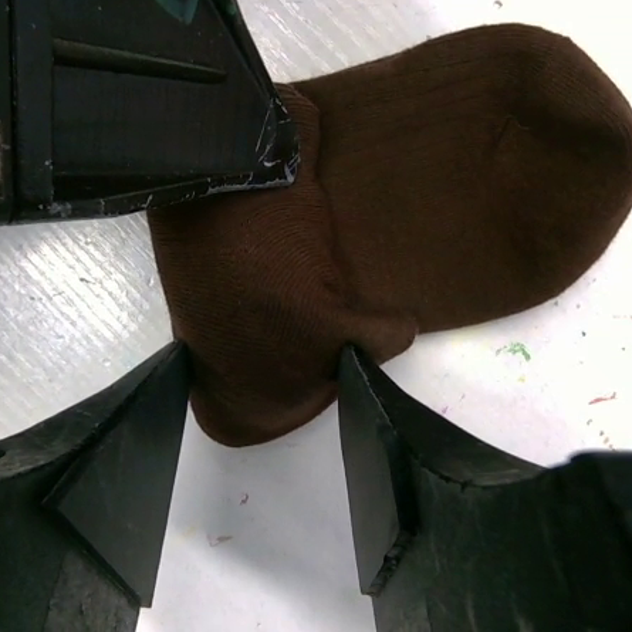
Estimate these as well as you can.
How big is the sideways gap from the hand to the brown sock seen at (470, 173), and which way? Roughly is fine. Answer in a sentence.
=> With respect to the gripper tips, the lateral displacement of the brown sock is 0.06 metres to the right.
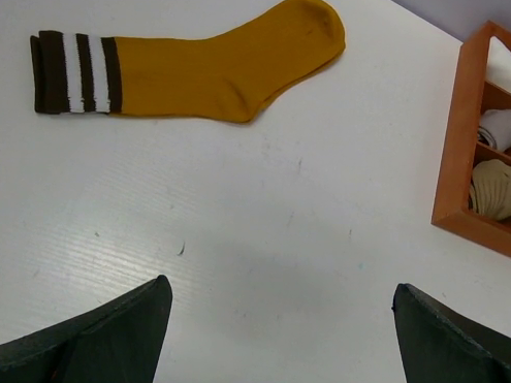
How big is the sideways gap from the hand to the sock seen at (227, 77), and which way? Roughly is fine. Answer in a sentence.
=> With respect to the gripper tips, the lateral displacement of the sock seen at (227, 77) is 0.07 metres to the left.
